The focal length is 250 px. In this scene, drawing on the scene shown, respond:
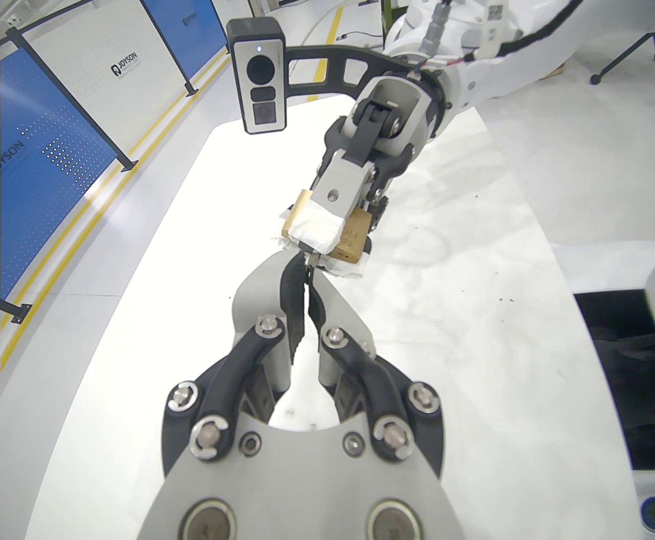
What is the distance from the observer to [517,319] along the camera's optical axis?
0.753 feet

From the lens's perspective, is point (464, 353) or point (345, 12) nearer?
point (464, 353)

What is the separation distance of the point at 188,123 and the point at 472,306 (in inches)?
117.60

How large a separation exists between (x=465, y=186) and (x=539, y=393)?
26.2 centimetres

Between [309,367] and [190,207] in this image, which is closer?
[309,367]

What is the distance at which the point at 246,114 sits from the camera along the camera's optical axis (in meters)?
0.18

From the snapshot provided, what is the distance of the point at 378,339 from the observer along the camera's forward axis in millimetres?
254

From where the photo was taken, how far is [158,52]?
2312 millimetres

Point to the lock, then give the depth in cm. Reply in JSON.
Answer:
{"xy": [355, 235], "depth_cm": 13.2}

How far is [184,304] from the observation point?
1.135ft

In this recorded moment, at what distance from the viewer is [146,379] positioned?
296 millimetres

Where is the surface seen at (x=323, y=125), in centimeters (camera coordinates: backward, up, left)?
(-50.7, 31.0, -2.9)

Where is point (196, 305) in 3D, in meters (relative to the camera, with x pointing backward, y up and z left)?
(-0.339, -0.045, 0.158)

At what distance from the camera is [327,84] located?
7.41 inches

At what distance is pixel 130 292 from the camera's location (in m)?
0.39

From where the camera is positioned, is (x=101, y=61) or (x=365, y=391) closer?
(x=365, y=391)

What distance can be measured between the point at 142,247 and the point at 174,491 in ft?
5.92

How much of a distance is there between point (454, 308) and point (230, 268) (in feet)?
0.96
